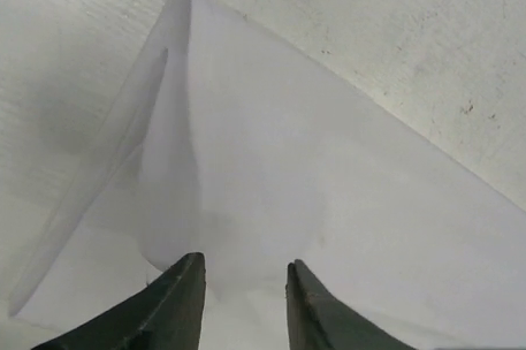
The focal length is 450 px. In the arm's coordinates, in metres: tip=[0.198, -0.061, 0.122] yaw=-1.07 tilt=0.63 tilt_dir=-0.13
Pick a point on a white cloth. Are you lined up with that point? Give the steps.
White cloth: pixel (236, 152)
Spot straight below the gripper: (171, 173)
Offset right in the picture ≈ 0.037 m
Offset up in the picture ≈ 0.008 m
Picture right, in the arm's axes = (cos(yaw), sin(yaw)) = (cos(-1.07), sin(-1.07)) = (0.480, -0.877)
Picture up, in the arm's axes = (-sin(yaw), cos(yaw)) = (0.877, 0.480)
Move = offset right · picture right + offset up · picture up = 0.037 · (0.480, -0.877) + 0.008 · (0.877, 0.480) = (0.025, -0.029) m
Target = tip + move = (0.198, -0.061) + (0.025, -0.029) = (0.223, -0.090) m
Length of the move = √(0.025² + (-0.029)²) = 0.038 m
Lined up (within 0.02 m)? 0.038 ≥ 0.02, so no
